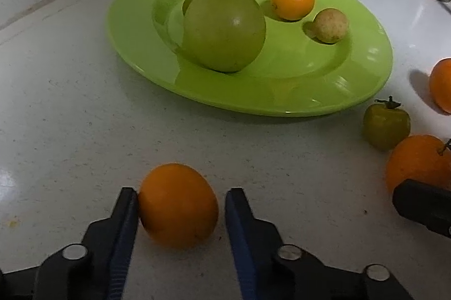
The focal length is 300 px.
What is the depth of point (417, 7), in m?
0.29
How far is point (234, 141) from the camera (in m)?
0.16
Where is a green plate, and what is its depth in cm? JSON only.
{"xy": [298, 75], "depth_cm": 18.4}
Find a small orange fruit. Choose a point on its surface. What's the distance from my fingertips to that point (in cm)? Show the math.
Where the fingertips would meet: at (181, 197), depth: about 13.1 cm
Small orange fruit: at (178, 203), depth: about 10.6 cm
Ahead = object depth - fingertip depth = 10.6 - 13.1 = -2.5 cm
Right of the fingertips: about -0.1 cm
Down from the fingertips: about -0.4 cm
Distance = sqrt(ahead^2 + right^2 + down^2) = sqrt((-2.5)^2 + (-0.1)^2 + (-0.4)^2) = 2.5 cm
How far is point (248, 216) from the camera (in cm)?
9.7
